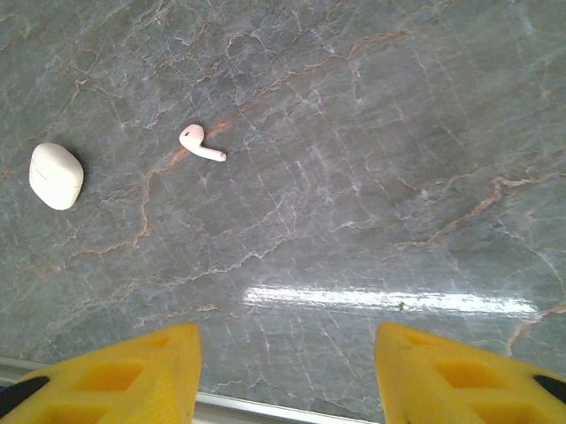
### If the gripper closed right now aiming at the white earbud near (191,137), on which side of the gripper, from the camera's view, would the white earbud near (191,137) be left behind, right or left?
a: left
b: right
a

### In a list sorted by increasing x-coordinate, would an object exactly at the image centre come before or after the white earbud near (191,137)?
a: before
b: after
b

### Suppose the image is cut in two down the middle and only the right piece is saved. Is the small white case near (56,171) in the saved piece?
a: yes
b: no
b

